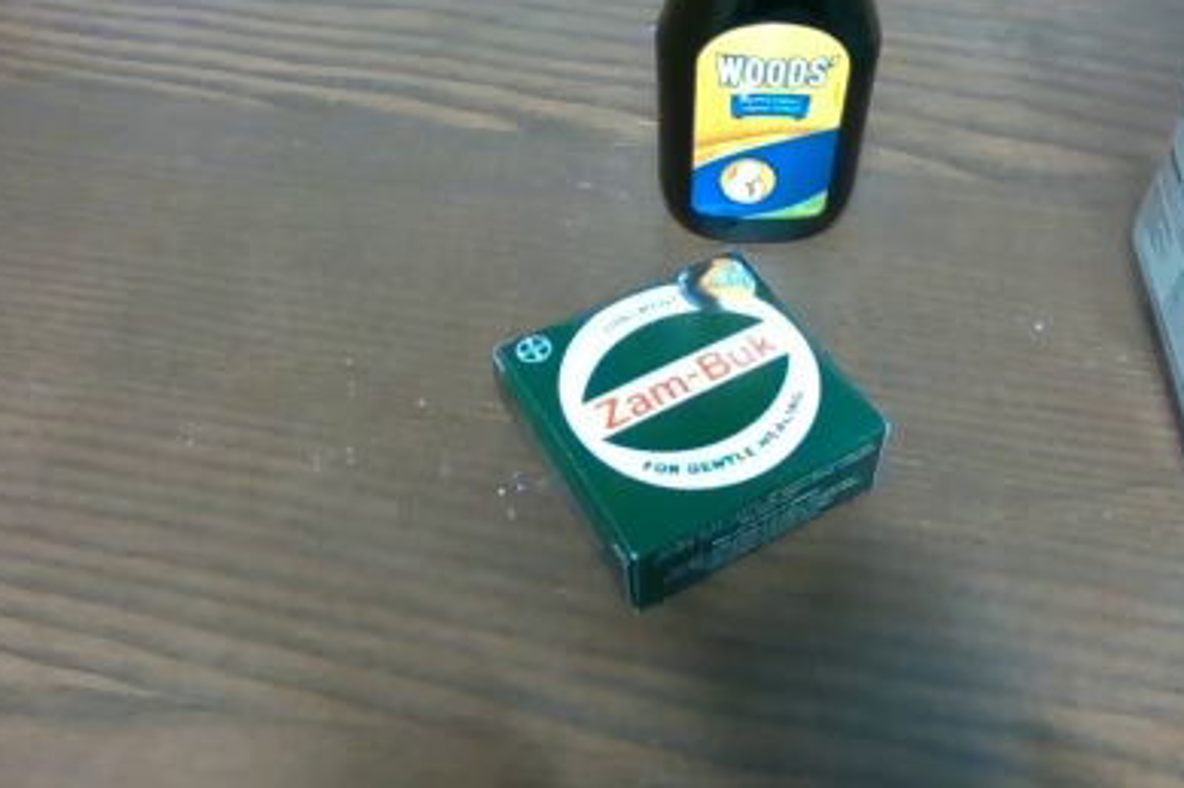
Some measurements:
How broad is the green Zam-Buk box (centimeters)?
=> Looks like 6.3 centimeters.
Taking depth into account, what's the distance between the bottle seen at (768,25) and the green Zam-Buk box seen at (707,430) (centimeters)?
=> 9.2 centimeters
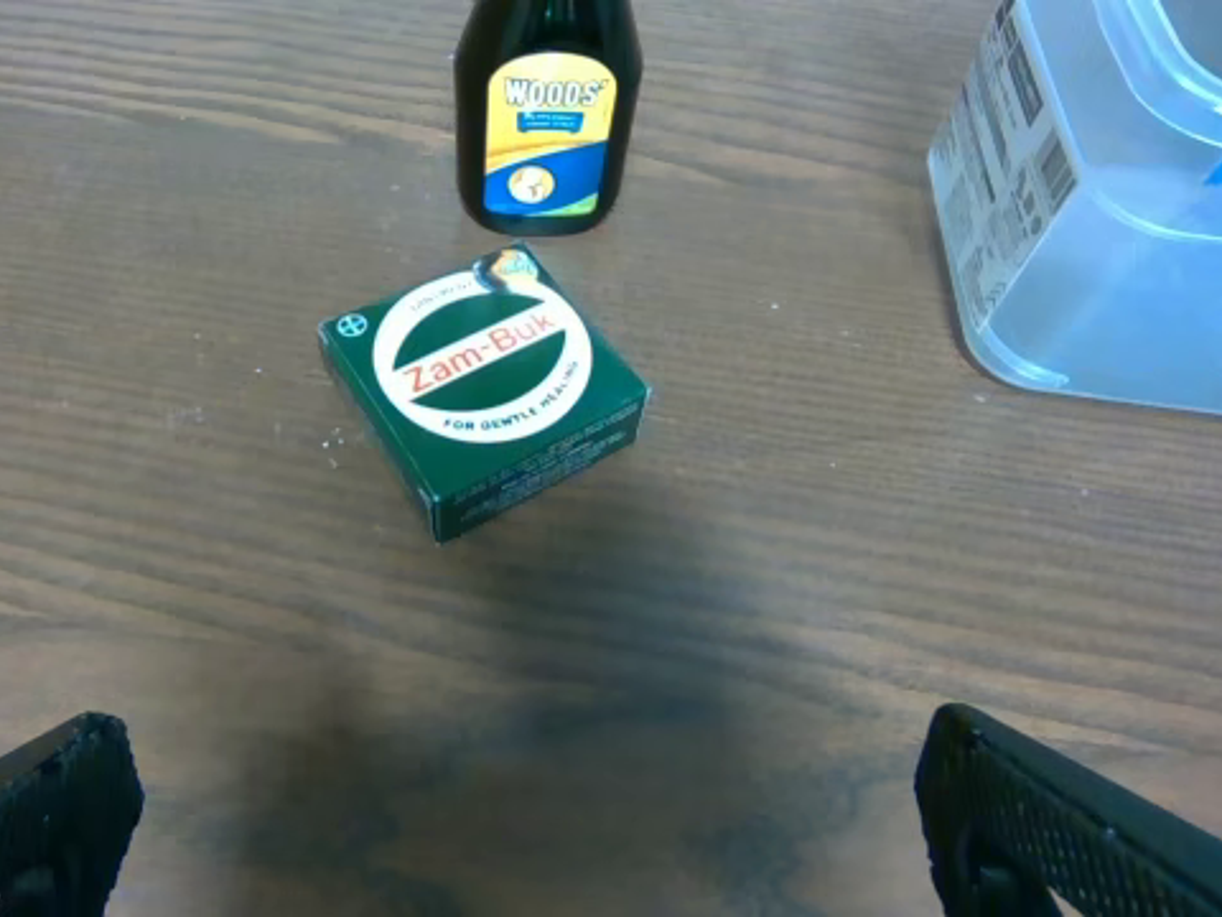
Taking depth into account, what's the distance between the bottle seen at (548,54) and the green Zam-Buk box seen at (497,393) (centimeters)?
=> 9.2 centimeters
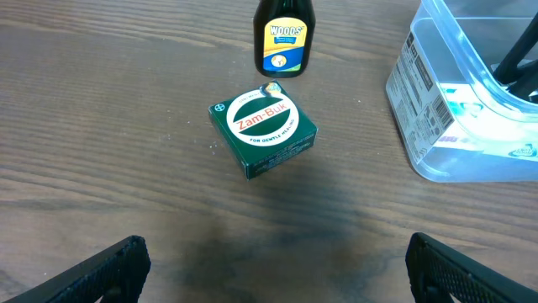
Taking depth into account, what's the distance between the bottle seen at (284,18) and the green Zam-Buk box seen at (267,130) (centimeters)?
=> 9.3 centimeters
